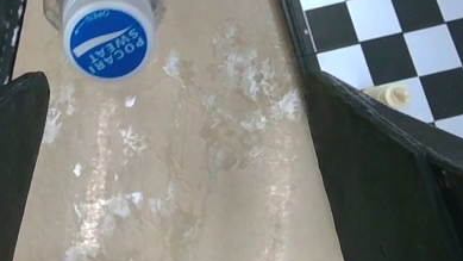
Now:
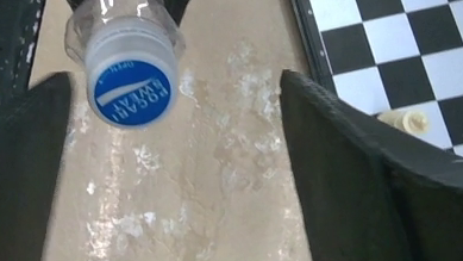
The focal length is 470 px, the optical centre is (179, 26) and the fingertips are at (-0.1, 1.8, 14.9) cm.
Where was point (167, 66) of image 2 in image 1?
[144, 18]
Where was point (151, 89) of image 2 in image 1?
[128, 40]
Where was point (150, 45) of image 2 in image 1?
out of view
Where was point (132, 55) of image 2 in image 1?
[108, 4]
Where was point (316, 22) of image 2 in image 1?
[299, 1]
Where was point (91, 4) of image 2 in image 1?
out of view
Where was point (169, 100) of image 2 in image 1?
[146, 52]
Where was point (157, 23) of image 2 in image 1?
out of view
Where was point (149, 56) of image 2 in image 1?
[126, 6]
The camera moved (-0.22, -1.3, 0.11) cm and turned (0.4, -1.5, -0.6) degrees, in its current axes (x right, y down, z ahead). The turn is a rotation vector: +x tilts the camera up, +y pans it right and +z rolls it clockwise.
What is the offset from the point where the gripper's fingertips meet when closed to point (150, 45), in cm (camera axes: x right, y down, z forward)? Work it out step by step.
In image 1: out of view, so can't triangulate
Estimated depth ≈ 15.2 cm
Right of the camera = (x − centre x) × depth ÷ focal length = (150 − 179) × 15.2 ÷ 470 = -0.9 cm
Down from the camera = (y − centre y) × depth ÷ focal length = (45 − 26) × 15.2 ÷ 470 = 0.6 cm
From the fingertips = (right, down, depth) − fingertips = (-0.9, 0.6, 15.2) − (-0.1, 1.8, 14.9) = (-0.8, -1.2, 0.3) cm
Between the fingers? maybe
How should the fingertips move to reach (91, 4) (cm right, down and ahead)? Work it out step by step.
In image 1: out of view, so can't triangulate
Estimated depth ≈ 17.6 cm
Right of the camera = (x − centre x) × depth ÷ focal length = (91 − 179) × 17.6 ÷ 470 = -3.3 cm
Down from the camera = (y − centre y) × depth ÷ focal length = (4 − 26) × 17.6 ÷ 470 = -0.8 cm
From the fingertips = (right, down, depth) − fingertips = (-3.3, -0.8, 17.6) − (-0.1, 1.8, 14.9) = (-3.2, -2.6, 2.7) cm
Between the fingers? no
